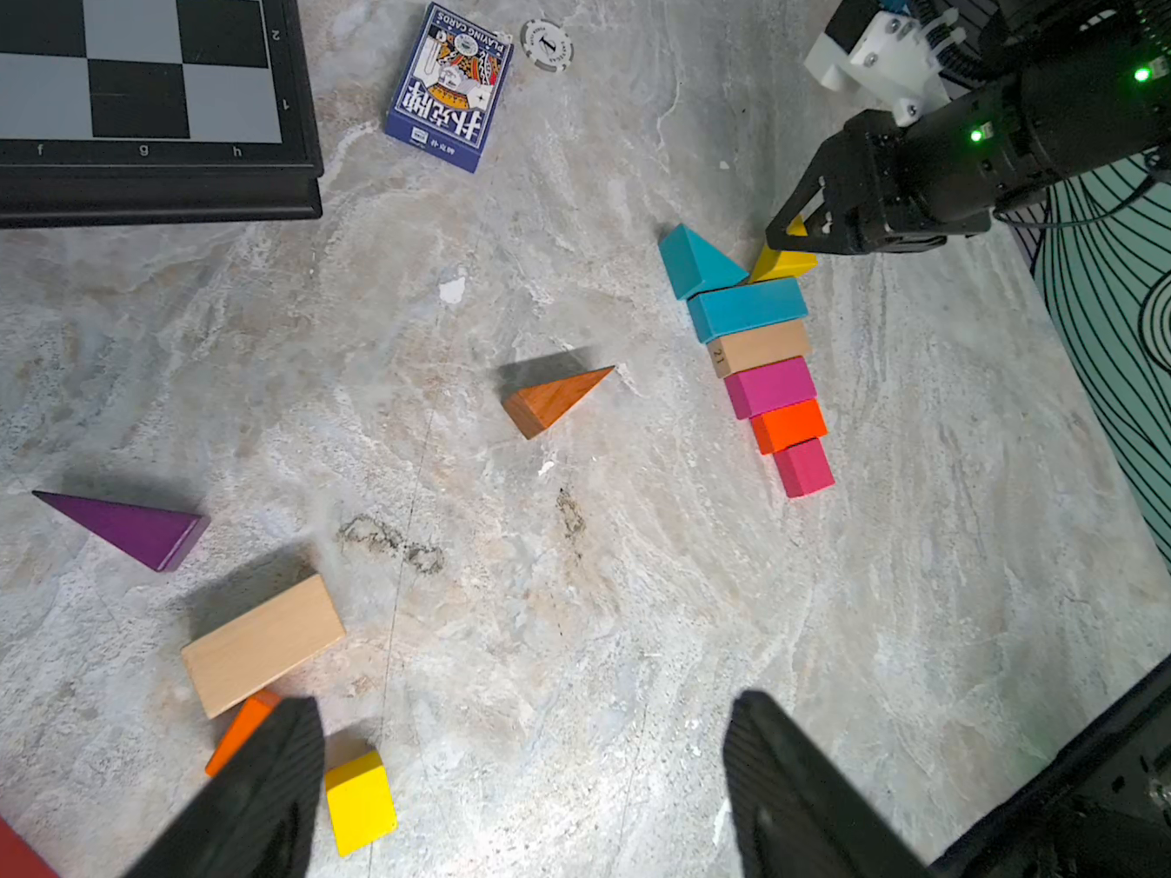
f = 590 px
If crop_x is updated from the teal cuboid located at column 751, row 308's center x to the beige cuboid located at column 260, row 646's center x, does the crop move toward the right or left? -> left
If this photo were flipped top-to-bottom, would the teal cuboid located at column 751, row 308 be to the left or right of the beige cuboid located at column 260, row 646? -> right
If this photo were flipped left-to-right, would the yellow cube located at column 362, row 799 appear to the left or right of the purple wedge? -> left
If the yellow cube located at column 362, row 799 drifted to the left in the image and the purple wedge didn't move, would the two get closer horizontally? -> yes
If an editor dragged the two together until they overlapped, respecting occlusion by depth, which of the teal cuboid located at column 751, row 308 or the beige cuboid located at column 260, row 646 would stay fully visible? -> the beige cuboid
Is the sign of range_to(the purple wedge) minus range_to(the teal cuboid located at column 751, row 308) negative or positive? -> negative
